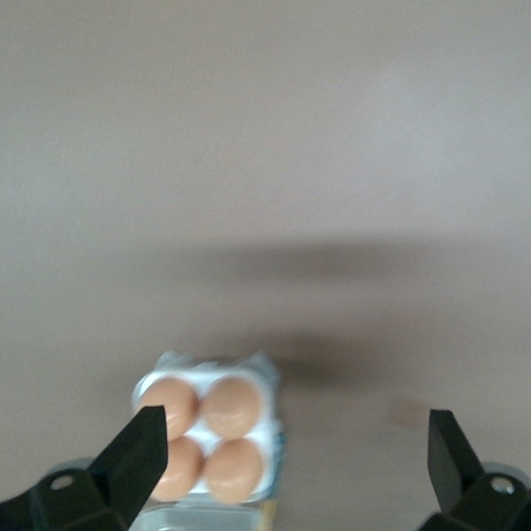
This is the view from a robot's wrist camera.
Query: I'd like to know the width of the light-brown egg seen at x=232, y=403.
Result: 39 mm
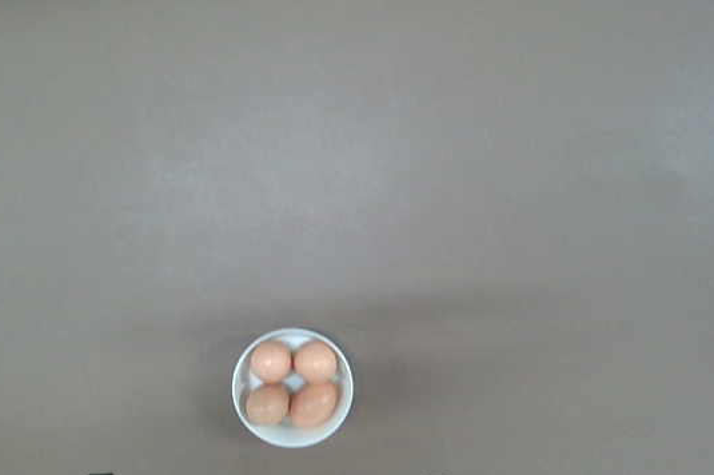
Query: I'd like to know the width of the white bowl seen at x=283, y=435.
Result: 121 mm
